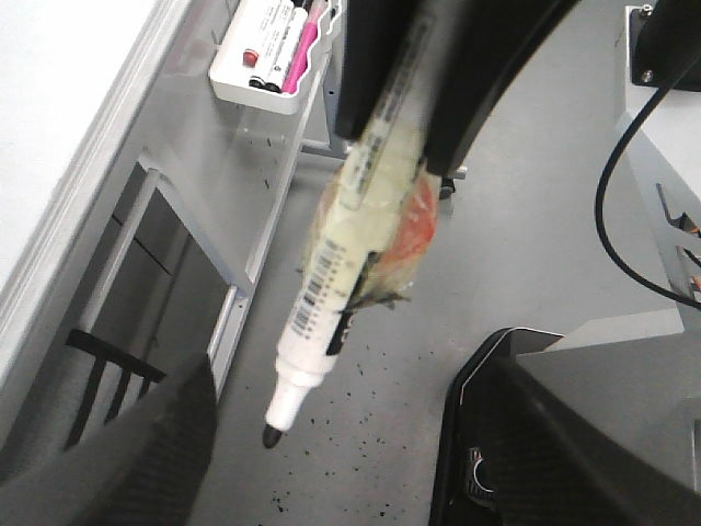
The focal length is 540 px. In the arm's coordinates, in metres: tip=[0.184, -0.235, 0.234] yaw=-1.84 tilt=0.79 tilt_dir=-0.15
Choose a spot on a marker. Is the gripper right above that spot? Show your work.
Marker: pixel (334, 289)
Where the gripper would land: (391, 477)
Offset right in the image: about -0.004 m
Offset up in the image: about 0.023 m
Image right, in the arm's axes = (cos(yaw), sin(yaw)) = (cos(-1.84), sin(-1.84)) = (-0.266, -0.964)
Image up, in the arm's axes = (-sin(yaw), cos(yaw)) = (0.964, -0.266)
Move = offset right * image right + offset up * image up = -0.004 * (-0.266, -0.964) + 0.023 * (0.964, -0.266) = (0.023, -0.002) m
Goal = tip + move = (0.184, -0.235) + (0.023, -0.002) = (0.207, -0.237) m
Distance to move = sqrt(0.023^2 + (-0.002)^2) = 0.023 m
Lined up (within 0.02 m)? 0.023 >= 0.02, so no
